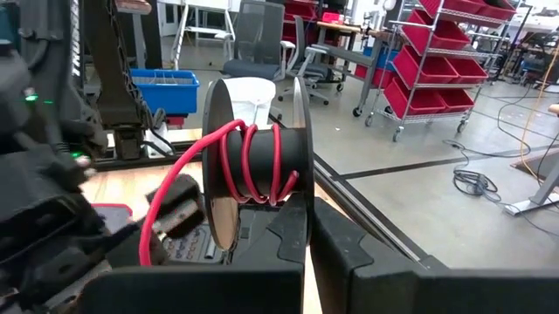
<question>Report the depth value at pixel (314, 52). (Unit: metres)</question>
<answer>3.36</answer>
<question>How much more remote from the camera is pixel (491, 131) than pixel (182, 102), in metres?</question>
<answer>1.73</answer>
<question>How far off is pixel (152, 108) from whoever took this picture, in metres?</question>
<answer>1.83</answer>
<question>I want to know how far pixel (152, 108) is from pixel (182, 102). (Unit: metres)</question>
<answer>0.20</answer>
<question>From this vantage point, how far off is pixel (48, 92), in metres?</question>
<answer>0.25</answer>
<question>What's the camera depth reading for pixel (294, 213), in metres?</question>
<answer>0.09</answer>
